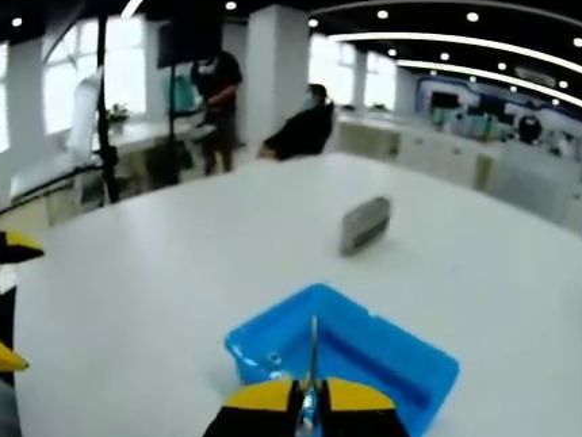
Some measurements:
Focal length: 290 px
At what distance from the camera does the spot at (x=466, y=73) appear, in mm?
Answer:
The camera is 4475 millimeters from the spot at (x=466, y=73).
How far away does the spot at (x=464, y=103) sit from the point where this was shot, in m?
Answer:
4.374 meters or so.
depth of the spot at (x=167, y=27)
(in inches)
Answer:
About 53.6 inches from the camera.
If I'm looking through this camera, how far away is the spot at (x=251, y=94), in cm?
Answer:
372.6 centimeters from the camera.
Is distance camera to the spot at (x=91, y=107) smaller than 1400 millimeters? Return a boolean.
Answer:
true
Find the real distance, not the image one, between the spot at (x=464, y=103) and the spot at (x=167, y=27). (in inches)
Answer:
approx 201.9 inches
